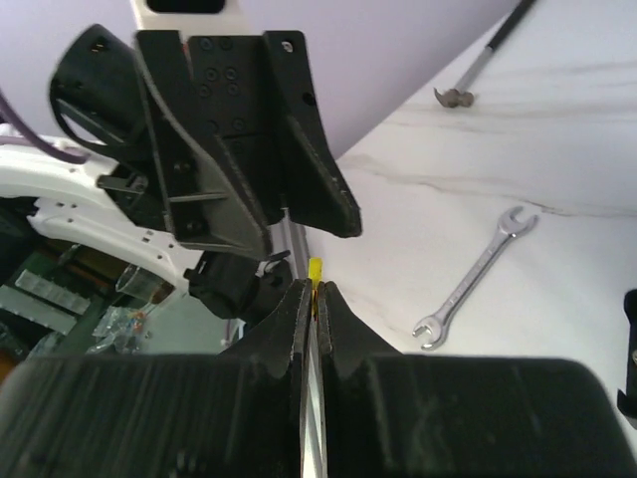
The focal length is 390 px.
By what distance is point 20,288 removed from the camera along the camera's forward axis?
3.943 meters

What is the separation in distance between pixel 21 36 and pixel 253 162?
0.624 m

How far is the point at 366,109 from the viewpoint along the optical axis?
720 mm

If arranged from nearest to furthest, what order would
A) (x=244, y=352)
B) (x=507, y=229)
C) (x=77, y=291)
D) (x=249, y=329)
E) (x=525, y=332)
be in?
(x=244, y=352) → (x=525, y=332) → (x=507, y=229) → (x=249, y=329) → (x=77, y=291)

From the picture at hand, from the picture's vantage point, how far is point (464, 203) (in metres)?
0.451

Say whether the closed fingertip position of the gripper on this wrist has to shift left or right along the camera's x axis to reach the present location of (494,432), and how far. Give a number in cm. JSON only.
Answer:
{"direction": "right", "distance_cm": 1.9}

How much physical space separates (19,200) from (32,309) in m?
4.584

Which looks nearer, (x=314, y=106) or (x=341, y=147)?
(x=314, y=106)

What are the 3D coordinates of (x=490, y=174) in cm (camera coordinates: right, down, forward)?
(19.5, -7.7, 44.9)

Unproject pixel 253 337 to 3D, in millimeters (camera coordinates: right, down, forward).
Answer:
(-15, 22, 88)

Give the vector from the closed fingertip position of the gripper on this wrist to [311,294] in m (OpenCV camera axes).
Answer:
(0.002, -0.001, -0.024)

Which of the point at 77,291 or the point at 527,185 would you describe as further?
the point at 77,291

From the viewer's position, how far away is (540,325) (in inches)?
12.49

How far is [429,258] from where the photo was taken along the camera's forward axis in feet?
1.441

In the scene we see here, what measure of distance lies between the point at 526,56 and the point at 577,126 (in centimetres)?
18.3

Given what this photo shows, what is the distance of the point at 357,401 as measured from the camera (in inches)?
1.66

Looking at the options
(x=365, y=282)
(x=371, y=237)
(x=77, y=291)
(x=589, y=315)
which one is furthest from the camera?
(x=77, y=291)

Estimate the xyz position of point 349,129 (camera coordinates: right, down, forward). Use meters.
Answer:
(0.054, -0.211, 0.740)

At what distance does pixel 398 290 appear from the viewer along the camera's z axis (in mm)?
444

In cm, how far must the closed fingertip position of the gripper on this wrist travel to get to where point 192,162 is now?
8.5

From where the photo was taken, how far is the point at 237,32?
0.203 m

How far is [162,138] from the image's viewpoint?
18.0cm

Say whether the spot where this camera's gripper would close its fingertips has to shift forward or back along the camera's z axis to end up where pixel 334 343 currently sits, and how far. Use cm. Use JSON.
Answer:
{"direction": "back", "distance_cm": 6.4}

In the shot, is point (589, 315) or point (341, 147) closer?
point (589, 315)

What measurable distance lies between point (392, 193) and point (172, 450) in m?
0.546

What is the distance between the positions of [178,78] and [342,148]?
0.614 meters

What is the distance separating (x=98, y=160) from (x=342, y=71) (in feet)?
1.555
